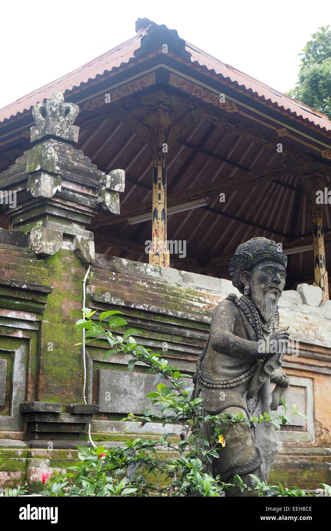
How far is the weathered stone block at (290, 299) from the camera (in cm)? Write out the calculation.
Opposite edges: (278, 301), (302, 301)
Physical span ~ 33.3 cm
Apparent span = 302 - 278 = 24 px
Focal length ~ 660 px
Distance from the camera = focal length * physical span / apparent span = 660 * 33.3 / 24 = 915.7 cm
